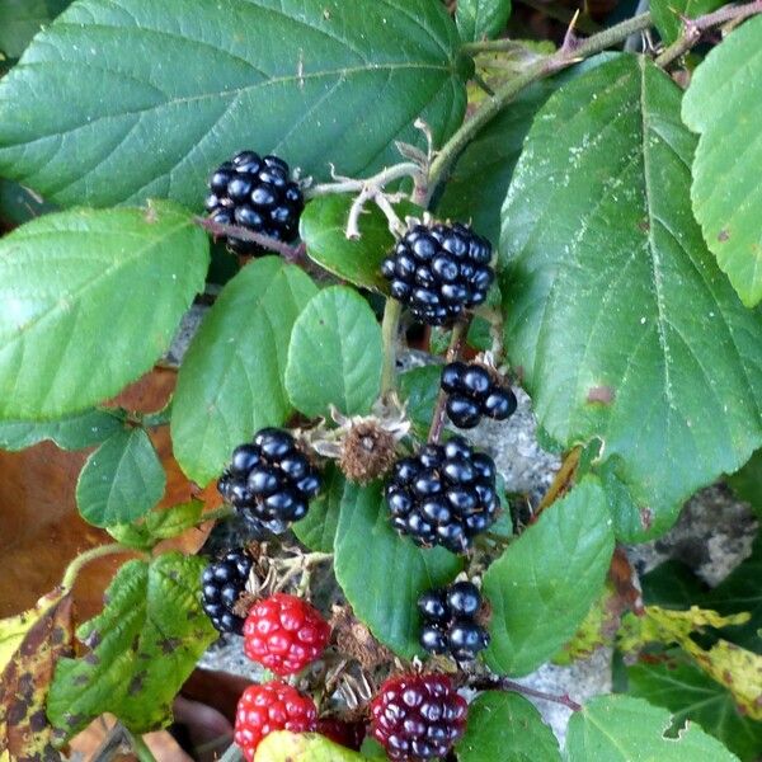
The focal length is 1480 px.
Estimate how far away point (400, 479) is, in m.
0.235
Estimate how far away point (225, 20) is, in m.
0.281
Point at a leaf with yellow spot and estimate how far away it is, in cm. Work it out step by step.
Pixel: (302, 748)
Opposite edges: (258, 746), (365, 757)
Size in the image = √((365 − 258)² + (757 − 746)²) = 108 px
Physical size ≈ 1.8 cm
Depth = focal length × physical size / size in the image = 1480 × 1.8 / 108 = 24.7 cm
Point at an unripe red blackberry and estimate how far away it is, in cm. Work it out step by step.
Pixel: (418, 716)
Opposite edges: (371, 725), (466, 706)
Size in the image = √((466 − 371)² + (725 − 706)²) = 97 px
Physical size ≈ 1.6 cm
Depth = focal length × physical size / size in the image = 1480 × 1.6 / 97 = 24.4 cm
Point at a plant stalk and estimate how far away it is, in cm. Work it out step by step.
Pixel: (390, 343)
Opposite edges: (387, 393), (393, 299)
Size in the image = √((393 − 387)² + (393 − 299)²) = 94 px
Physical size ≈ 1.6 cm
Depth = focal length × physical size / size in the image = 1480 × 1.6 / 94 = 25.2 cm
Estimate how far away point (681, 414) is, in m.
0.254
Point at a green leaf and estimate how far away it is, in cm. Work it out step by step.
Pixel: (238, 366)
Opposite edges: (192, 478), (281, 259)
Size in the image = √((281 − 192)² + (478 − 259)²) = 236 px
Physical size ≈ 4.1 cm
Depth = focal length × physical size / size in the image = 1480 × 4.1 / 236 = 25.7 cm
